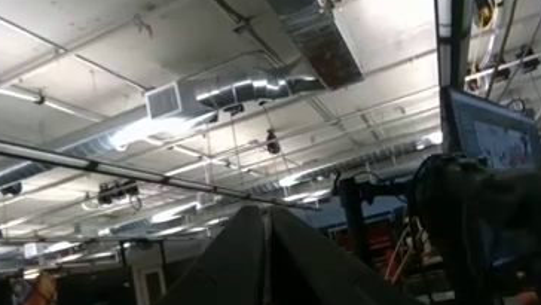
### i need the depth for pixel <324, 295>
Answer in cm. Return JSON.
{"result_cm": 6.7}

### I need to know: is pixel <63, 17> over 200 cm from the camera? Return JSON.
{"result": true}

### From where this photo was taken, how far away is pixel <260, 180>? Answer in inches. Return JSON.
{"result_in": 199.4}

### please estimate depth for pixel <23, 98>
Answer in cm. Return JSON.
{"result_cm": 335.9}

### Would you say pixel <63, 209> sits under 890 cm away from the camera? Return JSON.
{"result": true}

